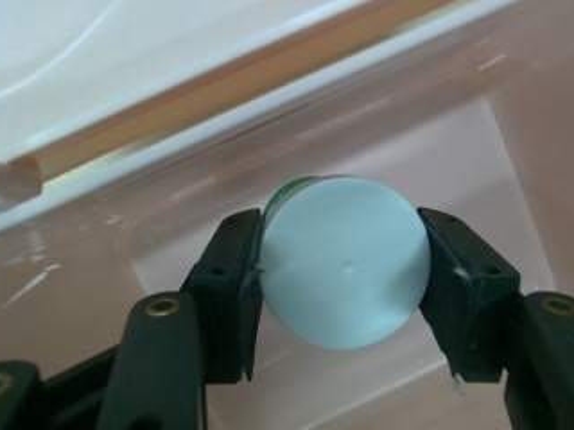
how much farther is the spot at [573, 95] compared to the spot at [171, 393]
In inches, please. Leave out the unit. 4.1
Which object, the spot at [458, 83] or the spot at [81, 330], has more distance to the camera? spot at [458, 83]
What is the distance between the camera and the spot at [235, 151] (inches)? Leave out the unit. 7.5
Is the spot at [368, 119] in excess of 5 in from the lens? Yes.
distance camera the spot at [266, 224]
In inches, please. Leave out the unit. 3.6
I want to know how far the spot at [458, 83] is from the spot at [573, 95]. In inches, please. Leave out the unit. 2.1
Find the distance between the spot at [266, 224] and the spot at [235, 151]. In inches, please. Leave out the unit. 4.2
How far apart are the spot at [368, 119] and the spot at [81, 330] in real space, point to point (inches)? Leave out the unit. 6.2
